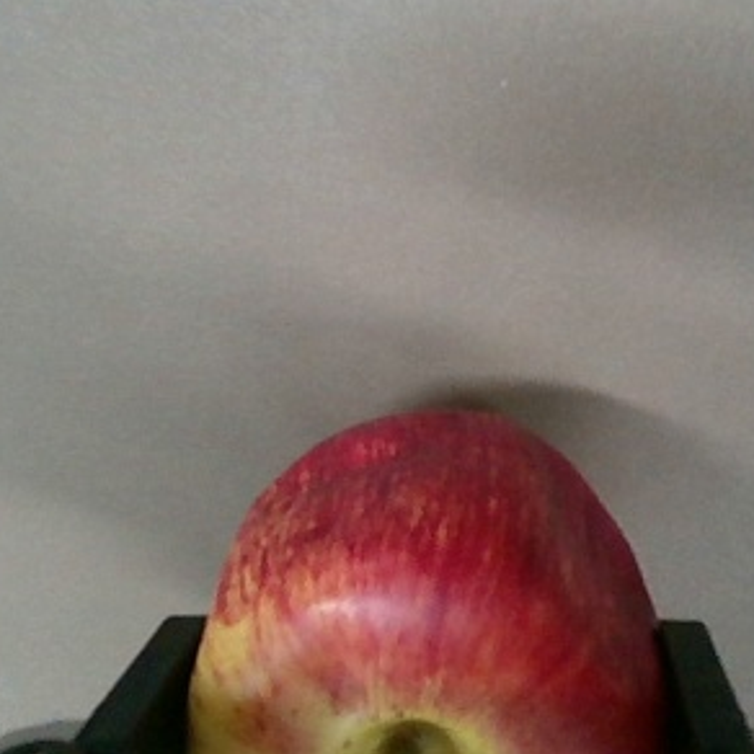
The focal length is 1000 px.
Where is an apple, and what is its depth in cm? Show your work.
Location: (427, 698)
Endpoints: (194, 667), (659, 667)
Apparent size = 659 - 194 = 465 px
Real size ≈ 6.3 cm
Distance = focal length · real size / apparent size = 1000 · 6.3 / 465 = 13.5 cm
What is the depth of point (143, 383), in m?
0.195
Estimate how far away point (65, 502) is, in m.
0.206
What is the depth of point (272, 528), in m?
0.143
